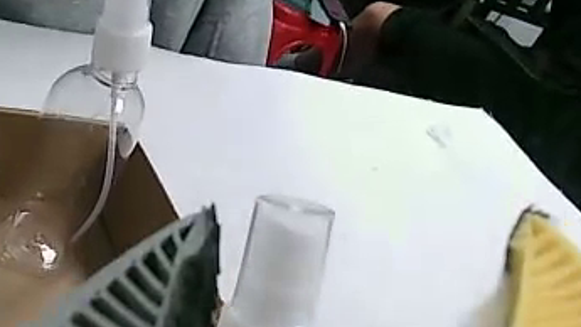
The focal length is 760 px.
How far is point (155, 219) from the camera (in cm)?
33.7
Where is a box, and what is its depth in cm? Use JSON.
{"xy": [137, 211], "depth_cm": 34.9}
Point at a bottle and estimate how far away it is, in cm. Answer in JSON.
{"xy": [96, 93], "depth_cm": 30.4}
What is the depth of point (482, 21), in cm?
160.8
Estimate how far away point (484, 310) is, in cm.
46.9
